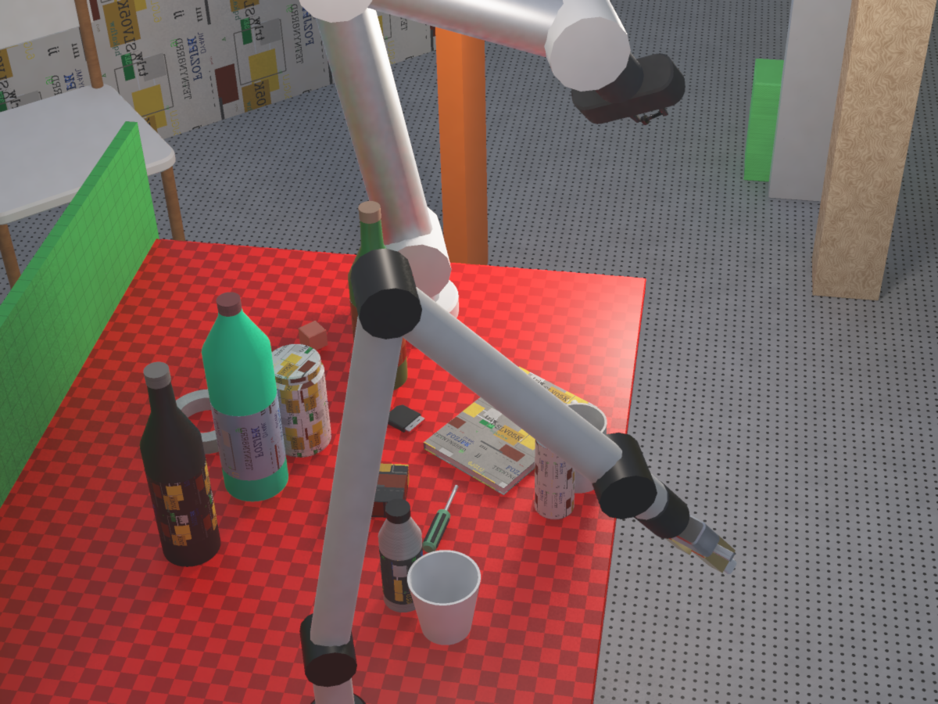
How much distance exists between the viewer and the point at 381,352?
133.0cm

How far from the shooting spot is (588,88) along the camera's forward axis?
6.266ft

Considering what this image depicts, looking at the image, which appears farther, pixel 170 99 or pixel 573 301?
pixel 170 99

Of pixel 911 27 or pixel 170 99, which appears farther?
pixel 170 99

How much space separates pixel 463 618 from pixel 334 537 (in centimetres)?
34.2

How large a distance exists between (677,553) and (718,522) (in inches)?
4.85

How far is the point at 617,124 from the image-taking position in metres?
4.18

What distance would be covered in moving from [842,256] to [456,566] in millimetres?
1940

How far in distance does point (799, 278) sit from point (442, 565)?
2.03 m

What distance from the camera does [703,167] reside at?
399.9cm

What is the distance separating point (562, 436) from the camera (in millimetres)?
1360

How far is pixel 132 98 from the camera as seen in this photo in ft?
13.28

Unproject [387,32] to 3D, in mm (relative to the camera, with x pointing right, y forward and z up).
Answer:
(-245, 4414, 960)

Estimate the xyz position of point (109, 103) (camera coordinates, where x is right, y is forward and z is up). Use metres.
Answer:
(-0.836, 3.411, 0.576)

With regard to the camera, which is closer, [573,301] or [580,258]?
[573,301]

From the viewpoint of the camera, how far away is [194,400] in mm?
2122

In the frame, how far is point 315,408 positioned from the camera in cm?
200.8
